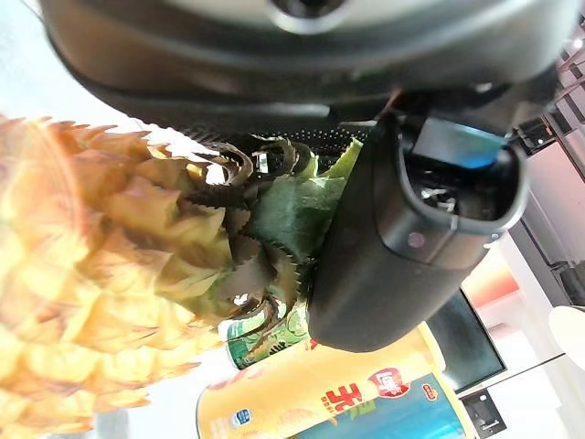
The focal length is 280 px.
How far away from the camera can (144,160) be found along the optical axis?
0.080m

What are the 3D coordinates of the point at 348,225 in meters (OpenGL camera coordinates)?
(0.010, 0.001, -0.064)

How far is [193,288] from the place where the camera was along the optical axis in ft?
0.247

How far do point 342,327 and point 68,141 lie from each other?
0.303ft

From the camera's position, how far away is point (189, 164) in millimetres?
86

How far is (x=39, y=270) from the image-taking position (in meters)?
0.066

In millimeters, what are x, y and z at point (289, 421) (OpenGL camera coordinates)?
(-12, -152, -223)

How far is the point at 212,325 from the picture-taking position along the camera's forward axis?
3.20 inches

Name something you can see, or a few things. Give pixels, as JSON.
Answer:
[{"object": "yellow can", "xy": [329, 402]}, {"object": "pineapple", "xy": [101, 275]}]

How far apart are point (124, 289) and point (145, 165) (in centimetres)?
3.4

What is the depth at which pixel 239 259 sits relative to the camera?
0.259ft

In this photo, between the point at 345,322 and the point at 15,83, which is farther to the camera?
the point at 15,83

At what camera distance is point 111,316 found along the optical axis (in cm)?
7.1

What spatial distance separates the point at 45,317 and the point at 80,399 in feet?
0.085

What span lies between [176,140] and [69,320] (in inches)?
2.28

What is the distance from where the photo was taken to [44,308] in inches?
2.60

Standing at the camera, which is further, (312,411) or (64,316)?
(312,411)
